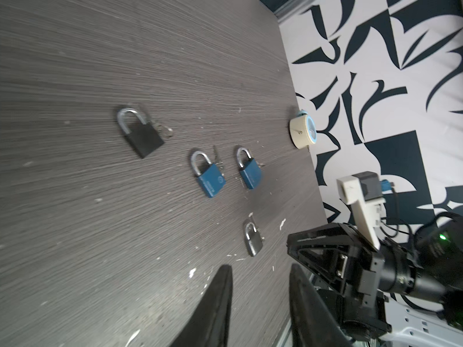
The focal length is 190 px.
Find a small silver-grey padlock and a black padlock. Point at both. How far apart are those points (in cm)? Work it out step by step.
Small silver-grey padlock: at (254, 241), depth ~ 33.6 cm
Black padlock: at (144, 139), depth ~ 21.7 cm
Offset in the image plane ~ 19.3 cm
Depth offset = 33.6 - 21.7 = 11.9 cm
Straight-line distance = sqrt(offset in the image plane**2 + depth offset**2) = sqrt(19.3**2 + 11.9**2) = 22.7 cm
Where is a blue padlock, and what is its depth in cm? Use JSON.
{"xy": [211, 181], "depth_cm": 27.9}
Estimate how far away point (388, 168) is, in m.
0.605
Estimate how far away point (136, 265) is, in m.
0.198
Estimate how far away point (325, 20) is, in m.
0.628
